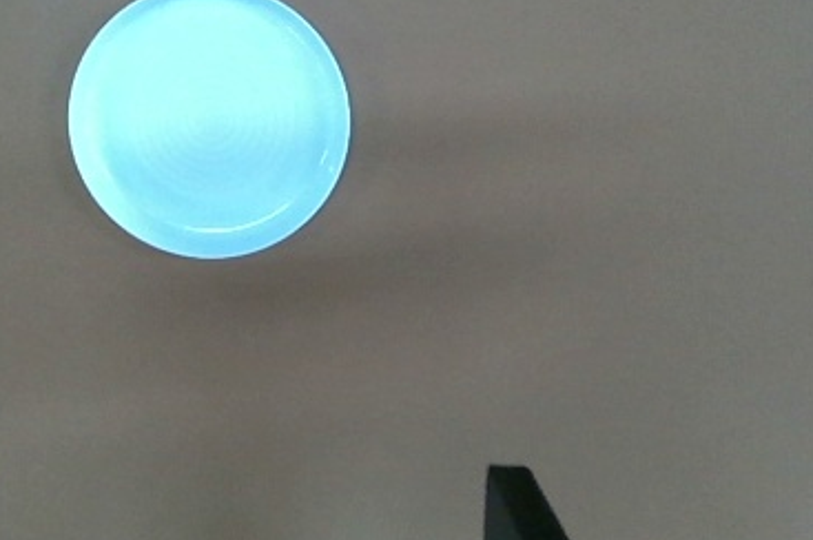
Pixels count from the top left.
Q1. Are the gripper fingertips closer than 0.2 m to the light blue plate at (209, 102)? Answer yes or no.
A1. No

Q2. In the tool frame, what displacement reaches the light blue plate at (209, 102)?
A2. 0.046 m left, 0.059 m up, 0.419 m forward

